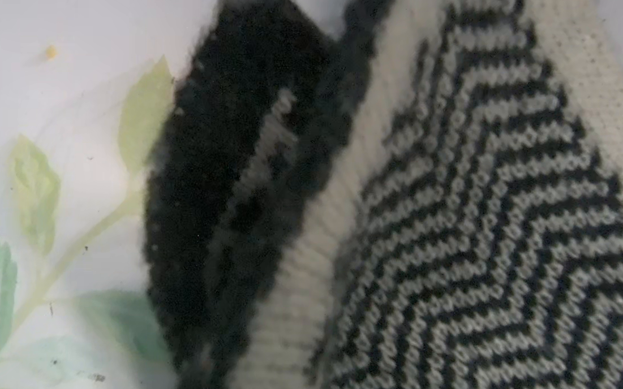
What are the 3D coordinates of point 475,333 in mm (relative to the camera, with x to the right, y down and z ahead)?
(48, 39, 120)

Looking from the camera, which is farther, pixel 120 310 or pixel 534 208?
pixel 120 310

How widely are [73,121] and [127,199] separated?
1.33 inches

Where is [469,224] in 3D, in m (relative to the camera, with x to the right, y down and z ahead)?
(0.048, 0.008, 0.122)

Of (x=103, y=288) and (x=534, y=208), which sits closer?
(x=534, y=208)

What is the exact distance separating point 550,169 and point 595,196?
0.01m

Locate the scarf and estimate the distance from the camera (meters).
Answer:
[512, 289], 0.121 meters

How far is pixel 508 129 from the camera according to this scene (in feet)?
0.39

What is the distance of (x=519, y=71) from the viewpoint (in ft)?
0.38

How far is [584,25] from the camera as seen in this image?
0.371 feet

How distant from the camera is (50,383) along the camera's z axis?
152 mm

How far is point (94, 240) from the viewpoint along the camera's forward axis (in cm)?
14.0

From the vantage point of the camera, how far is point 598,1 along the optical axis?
0.11 m

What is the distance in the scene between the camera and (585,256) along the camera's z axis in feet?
0.39

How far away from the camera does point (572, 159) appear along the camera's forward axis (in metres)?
0.12

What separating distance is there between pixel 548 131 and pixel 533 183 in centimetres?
1.5

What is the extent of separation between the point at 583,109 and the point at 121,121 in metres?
0.15
